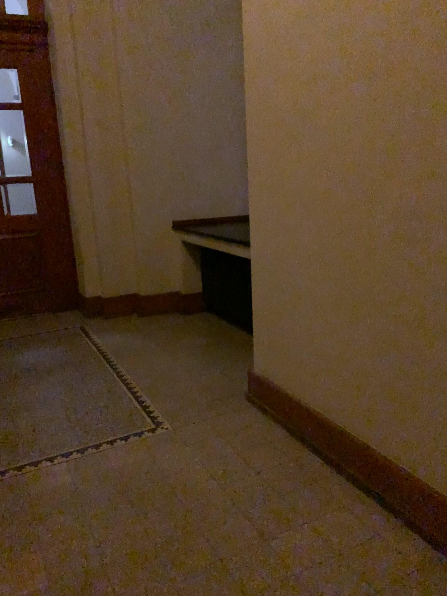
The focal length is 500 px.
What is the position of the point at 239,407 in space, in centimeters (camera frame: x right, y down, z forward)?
(11, 72, 307)

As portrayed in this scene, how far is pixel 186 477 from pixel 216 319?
247 centimetres

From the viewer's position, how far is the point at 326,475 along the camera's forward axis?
2336 mm

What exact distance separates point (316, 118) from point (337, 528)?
5.66 feet

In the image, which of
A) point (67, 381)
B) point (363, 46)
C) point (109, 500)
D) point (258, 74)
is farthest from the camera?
point (67, 381)

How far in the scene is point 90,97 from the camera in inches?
182

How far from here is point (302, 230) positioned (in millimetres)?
2416

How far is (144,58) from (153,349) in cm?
270

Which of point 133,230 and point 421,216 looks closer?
point 421,216

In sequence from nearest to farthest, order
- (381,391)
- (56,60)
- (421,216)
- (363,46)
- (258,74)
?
(421,216)
(363,46)
(381,391)
(258,74)
(56,60)

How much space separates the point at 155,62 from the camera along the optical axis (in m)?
4.66

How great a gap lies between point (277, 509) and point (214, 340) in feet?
7.37

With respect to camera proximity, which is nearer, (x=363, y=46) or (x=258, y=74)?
(x=363, y=46)

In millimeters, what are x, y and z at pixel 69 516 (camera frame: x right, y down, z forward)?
(-658, 971, 2139)

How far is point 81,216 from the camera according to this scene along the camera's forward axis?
4910mm

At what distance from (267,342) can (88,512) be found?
4.28ft

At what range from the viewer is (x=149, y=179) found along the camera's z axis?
4.90m

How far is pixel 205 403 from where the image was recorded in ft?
10.3

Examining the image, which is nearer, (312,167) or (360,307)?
(360,307)

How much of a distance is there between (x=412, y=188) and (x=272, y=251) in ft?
3.38

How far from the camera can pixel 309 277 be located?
242 centimetres

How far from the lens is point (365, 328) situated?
2.12 meters

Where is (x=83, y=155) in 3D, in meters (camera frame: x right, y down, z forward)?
(-1.33, -1.30, 4.75)
